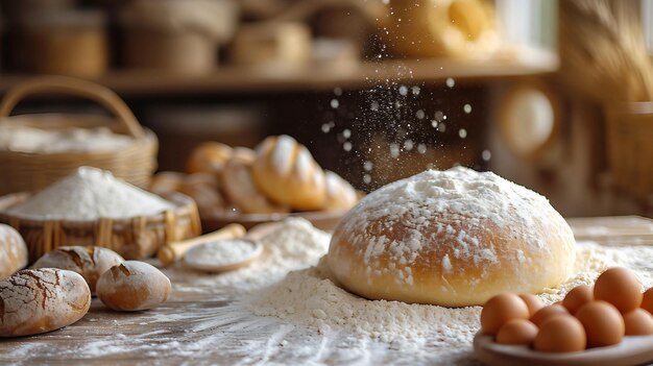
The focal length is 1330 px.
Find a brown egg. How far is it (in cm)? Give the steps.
Position in the image: (502, 312)
Endpoints: (481, 324), (523, 300)
Apparent span = sqrt((523 - 481)^2 + (324 - 300)^2) = 48 px
True span ≈ 4.6 cm
Depth = focal length * true span / apparent span = 1330 * 4.6 / 48 = 127.5 cm
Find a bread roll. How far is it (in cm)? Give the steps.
Position in the image: (451, 240)
Endpoints: (330, 246), (572, 238)
Apparent span = sqrt((572 - 330)^2 + (246 - 238)^2) = 242 px
True span ≈ 25.9 cm
Depth = focal length * true span / apparent span = 1330 * 25.9 / 242 = 142.3 cm
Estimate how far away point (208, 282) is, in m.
1.615
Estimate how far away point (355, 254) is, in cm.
144.4
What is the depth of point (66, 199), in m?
1.723
